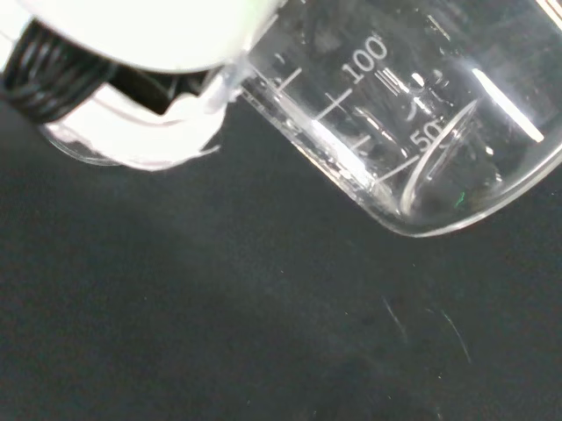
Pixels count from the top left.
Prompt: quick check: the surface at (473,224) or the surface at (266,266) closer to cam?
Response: The surface at (266,266).

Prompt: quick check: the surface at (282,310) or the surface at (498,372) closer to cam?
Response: The surface at (282,310).

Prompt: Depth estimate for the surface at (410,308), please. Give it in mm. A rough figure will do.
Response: Approximately 295 millimeters.

